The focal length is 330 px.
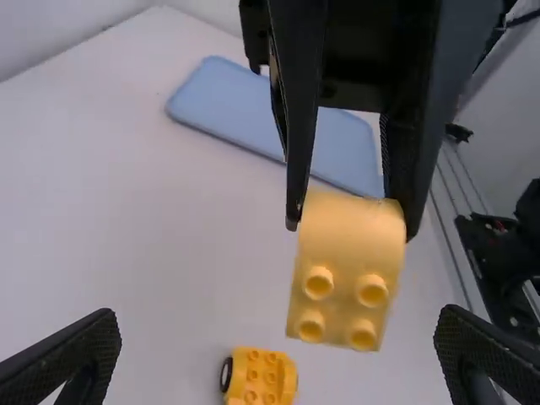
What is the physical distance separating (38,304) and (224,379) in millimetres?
164

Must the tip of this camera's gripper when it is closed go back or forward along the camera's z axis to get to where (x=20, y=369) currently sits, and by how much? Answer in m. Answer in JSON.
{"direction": "back", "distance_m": 0.034}

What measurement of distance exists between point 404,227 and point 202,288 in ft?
0.866

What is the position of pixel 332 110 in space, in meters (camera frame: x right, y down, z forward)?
(0.122, -0.208, 0.723)

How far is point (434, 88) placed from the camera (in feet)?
0.329

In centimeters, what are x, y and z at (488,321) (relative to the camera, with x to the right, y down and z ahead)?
(27.4, 14.9, 42.2)

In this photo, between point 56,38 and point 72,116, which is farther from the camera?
point 56,38

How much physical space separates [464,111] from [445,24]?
0.911m

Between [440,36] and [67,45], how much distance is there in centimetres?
63.4

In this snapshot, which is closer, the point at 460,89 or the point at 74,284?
the point at 460,89

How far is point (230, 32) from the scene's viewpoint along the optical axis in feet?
2.692

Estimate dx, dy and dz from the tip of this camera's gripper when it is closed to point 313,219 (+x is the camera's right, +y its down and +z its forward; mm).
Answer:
(11, -30, 8)

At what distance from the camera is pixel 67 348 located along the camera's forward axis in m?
0.072

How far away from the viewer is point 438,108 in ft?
0.330

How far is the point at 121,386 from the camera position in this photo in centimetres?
24.8

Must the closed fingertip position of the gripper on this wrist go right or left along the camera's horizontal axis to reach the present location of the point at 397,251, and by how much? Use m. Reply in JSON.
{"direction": "right", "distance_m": 0.036}

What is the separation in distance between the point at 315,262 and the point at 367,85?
0.292 feet

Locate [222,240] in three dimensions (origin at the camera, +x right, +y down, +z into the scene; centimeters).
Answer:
(-6.3, 4.0, 38.0)

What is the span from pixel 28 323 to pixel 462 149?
98.1cm

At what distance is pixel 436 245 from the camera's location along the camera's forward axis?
1.768ft

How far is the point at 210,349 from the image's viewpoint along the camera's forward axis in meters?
0.293

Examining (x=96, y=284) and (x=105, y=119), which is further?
(x=105, y=119)

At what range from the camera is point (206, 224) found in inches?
15.23

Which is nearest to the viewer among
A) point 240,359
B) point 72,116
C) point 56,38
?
point 240,359

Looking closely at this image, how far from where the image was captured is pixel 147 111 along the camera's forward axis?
19.19 inches

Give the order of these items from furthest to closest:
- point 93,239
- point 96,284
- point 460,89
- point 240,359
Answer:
point 93,239 → point 96,284 → point 240,359 → point 460,89

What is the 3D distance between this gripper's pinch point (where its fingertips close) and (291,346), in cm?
25.2
